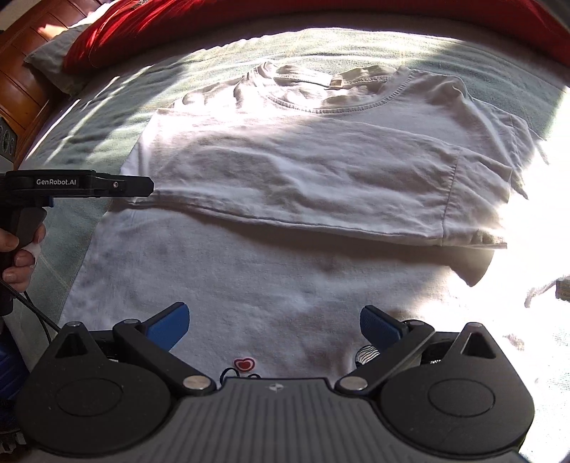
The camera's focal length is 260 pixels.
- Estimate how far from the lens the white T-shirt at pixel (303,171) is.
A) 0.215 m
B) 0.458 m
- A) 0.215 m
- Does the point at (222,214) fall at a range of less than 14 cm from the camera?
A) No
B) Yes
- A) No
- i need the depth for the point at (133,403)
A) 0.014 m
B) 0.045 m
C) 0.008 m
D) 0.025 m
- B) 0.045 m
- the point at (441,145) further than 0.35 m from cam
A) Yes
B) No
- B) No
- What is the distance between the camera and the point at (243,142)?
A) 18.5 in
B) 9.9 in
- B) 9.9 in
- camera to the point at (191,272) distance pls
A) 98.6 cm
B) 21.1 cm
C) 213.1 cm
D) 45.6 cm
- B) 21.1 cm
